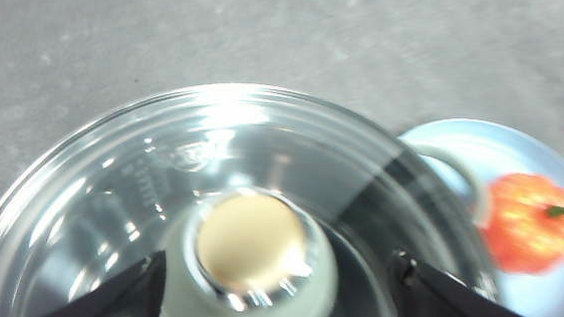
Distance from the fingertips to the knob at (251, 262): 2.1 centimeters.
